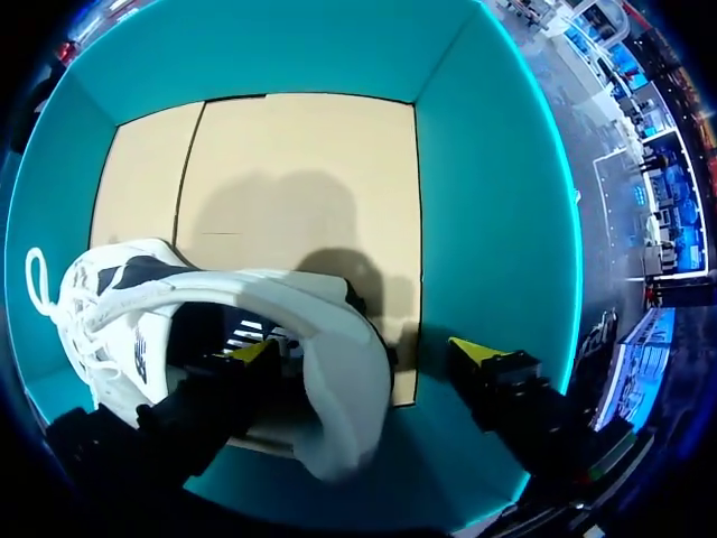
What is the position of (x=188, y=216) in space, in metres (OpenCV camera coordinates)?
(-0.144, -0.034, 0.155)

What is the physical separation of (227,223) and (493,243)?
181 millimetres

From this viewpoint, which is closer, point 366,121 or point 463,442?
point 463,442

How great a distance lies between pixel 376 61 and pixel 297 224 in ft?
0.493

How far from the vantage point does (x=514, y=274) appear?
0.091 meters

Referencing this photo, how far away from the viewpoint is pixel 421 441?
4.95 inches

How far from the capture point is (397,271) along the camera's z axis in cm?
18.5

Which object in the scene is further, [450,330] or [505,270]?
[450,330]

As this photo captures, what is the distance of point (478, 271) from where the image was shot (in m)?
0.118

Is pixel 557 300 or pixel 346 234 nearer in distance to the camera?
pixel 557 300

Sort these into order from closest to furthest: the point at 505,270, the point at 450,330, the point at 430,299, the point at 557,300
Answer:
the point at 557,300 < the point at 505,270 < the point at 450,330 < the point at 430,299

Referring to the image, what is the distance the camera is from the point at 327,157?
181 mm

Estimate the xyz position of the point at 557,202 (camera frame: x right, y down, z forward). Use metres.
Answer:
(0.073, -0.021, 0.066)

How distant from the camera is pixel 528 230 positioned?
0.083 metres

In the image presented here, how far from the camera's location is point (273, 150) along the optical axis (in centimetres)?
17.2

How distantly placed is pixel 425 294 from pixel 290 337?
10.8cm

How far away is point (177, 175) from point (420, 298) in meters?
0.238

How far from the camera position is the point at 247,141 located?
168 millimetres

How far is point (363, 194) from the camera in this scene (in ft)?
0.605

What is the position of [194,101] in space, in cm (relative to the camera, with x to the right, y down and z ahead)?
(-16.9, -15.7, 15.2)

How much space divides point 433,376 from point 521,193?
0.137 meters

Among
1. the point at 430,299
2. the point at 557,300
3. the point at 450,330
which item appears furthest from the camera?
the point at 430,299

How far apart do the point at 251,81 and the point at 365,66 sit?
101mm
